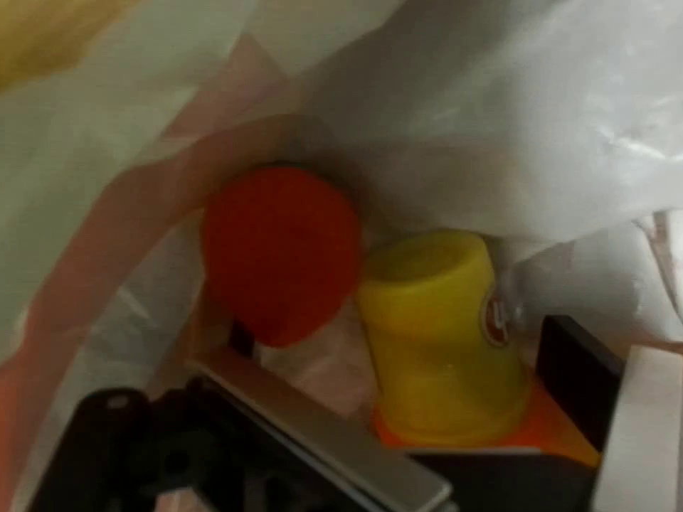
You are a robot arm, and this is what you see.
**The dark-red rounded plastic fruit near column 281, row 257 or pixel column 464, row 484, farther from camera?**
dark-red rounded plastic fruit near column 281, row 257

**Give me the direct distance from the dark-red rounded plastic fruit near column 281, row 257 to pixel column 286, row 387. Give it in centimetres. Leave out the unit.**
3.9

**How far back from the lens is pixel column 286, row 387 (centimetres)? Leave out the unit.**
10.3

**What's the range from the camera to pixel column 278, row 186 (centimetres)? Leave out the unit.**
13.0

**If I'm looking through this camera, how far away is pixel column 218, row 210 (centimetres)? Leave out the unit.**
12.9

**How far off is pixel column 652, row 98 from whoever took this picture (centimetres)? Leave out the unit.**
13.1

**Is pixel column 482, row 107 more than 23 cm from where the picture was taken? Answer yes or no.**
no

**Could you check if pixel column 581, row 444 is closer to the camera than 20 cm? Answer yes or no.**
yes

